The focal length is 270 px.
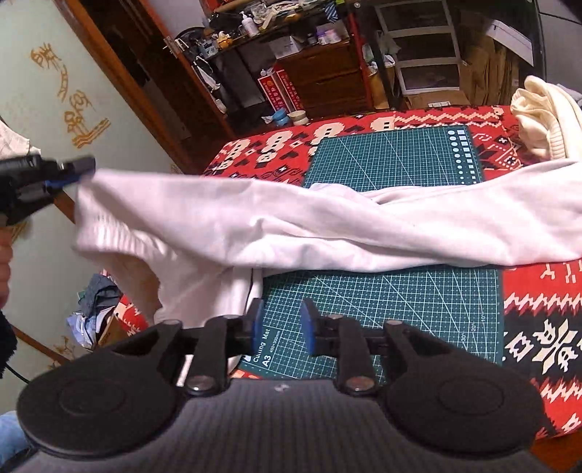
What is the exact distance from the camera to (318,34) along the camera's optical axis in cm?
128.1

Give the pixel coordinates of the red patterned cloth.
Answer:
(546,328)

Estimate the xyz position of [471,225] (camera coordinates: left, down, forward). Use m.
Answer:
(-0.212, -0.021, 0.255)

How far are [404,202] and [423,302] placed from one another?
128 mm

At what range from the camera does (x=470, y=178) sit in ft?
1.058

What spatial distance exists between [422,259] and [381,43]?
5.073 feet

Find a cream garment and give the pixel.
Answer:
(538, 116)

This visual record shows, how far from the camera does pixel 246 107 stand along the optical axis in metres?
2.276

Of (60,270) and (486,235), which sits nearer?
(486,235)

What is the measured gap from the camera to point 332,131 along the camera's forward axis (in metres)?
0.555

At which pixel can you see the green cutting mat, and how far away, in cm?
(393, 295), 28.1 cm

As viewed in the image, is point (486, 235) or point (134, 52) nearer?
point (486, 235)

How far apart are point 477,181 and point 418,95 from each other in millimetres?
1427

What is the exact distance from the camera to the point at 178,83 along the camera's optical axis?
2.081 metres

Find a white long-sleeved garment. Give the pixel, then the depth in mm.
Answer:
(291, 226), 313 mm

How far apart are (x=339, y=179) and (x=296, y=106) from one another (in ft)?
5.514

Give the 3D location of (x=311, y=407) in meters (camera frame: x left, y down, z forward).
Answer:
(-0.006, 0.035, 0.050)

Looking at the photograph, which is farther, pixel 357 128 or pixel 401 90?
pixel 401 90

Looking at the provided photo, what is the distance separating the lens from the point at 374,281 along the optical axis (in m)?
0.302

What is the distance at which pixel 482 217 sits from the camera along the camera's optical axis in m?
0.248

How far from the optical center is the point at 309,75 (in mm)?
1517
